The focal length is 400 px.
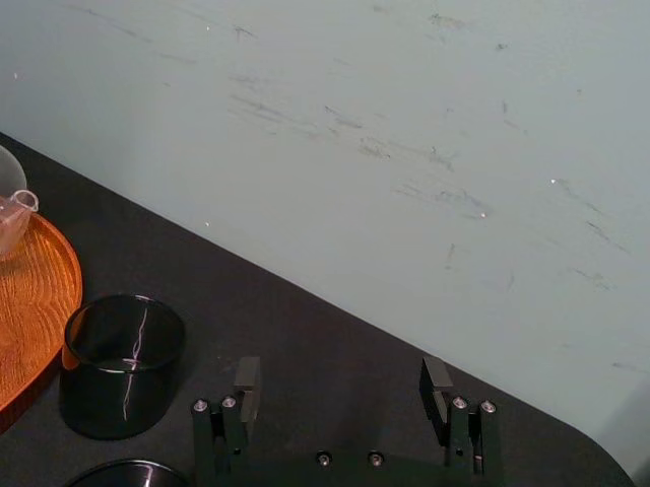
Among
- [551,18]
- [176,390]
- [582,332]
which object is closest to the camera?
[176,390]

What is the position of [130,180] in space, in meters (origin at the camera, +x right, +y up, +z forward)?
(-0.237, 0.084, 0.480)

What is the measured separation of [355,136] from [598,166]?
213mm

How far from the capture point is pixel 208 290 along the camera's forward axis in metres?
0.39

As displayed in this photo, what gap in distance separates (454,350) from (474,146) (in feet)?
0.70

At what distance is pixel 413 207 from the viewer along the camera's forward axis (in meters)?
0.39

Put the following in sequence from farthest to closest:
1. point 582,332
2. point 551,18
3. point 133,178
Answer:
point 133,178 → point 582,332 → point 551,18

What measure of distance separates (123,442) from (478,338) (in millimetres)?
336

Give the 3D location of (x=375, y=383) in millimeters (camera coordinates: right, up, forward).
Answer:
(43, -120, 357)

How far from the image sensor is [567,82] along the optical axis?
0.32m

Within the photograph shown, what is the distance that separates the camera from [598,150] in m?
0.33

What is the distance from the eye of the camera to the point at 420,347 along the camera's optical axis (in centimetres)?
43.9

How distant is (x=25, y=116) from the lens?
0.50 m

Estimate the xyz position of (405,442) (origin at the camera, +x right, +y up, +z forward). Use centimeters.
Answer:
(6.1, -15.1, 31.1)

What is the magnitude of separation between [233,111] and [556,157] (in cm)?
31.0

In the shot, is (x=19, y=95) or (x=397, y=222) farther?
(x=19, y=95)

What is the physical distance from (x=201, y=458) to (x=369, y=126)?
12.54 inches

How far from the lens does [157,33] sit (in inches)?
16.11

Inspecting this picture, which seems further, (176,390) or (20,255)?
(20,255)

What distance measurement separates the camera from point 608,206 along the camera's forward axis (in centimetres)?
34.5

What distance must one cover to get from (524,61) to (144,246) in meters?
0.39

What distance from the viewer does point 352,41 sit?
0.36m

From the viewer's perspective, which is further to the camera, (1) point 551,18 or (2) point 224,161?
(2) point 224,161
